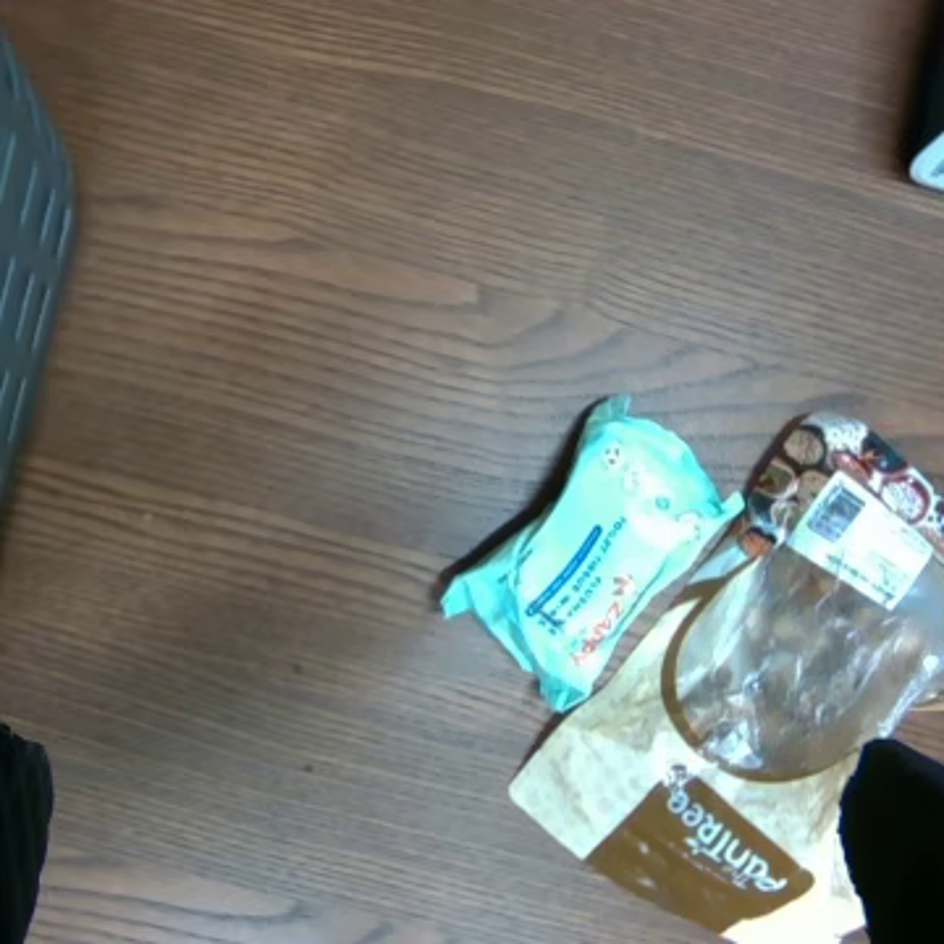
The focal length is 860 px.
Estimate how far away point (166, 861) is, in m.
0.372
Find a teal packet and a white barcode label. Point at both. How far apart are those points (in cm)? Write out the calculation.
Teal packet: at (559, 588), depth ≈ 35.4 cm
White barcode label: at (850, 536), depth ≈ 35.9 cm
Difference in the image plane ≈ 12.6 cm
Depth difference = 35.9 - 35.4 = 0.5 cm
Straight-line distance = sqrt(difference in the image plane^2 + depth difference^2) = sqrt(12.6^2 + 0.5^2) = 12.6 cm
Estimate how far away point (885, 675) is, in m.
0.349
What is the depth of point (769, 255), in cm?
39.8
